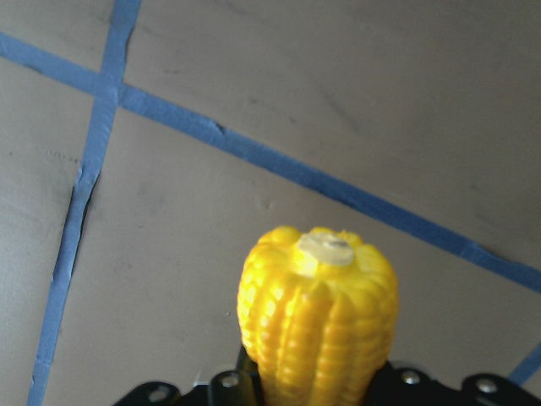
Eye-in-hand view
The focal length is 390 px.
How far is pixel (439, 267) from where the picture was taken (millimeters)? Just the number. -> 182
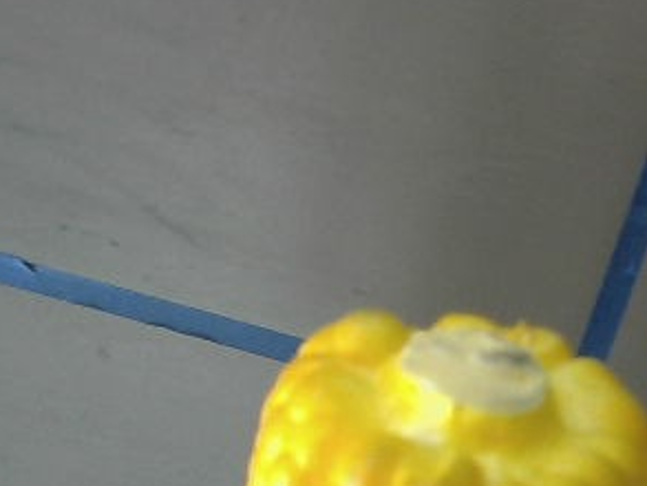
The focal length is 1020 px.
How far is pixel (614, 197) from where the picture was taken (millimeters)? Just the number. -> 320
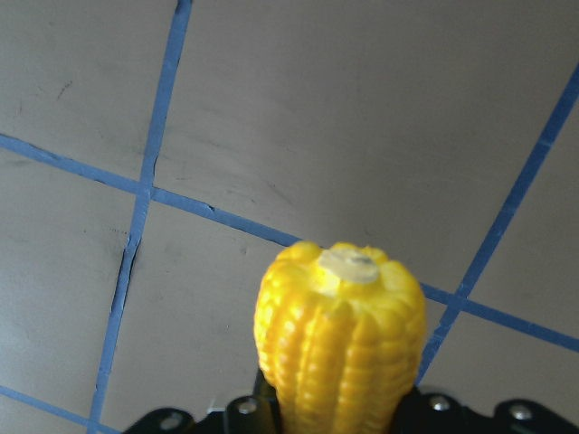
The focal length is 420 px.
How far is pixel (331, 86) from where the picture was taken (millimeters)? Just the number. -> 267
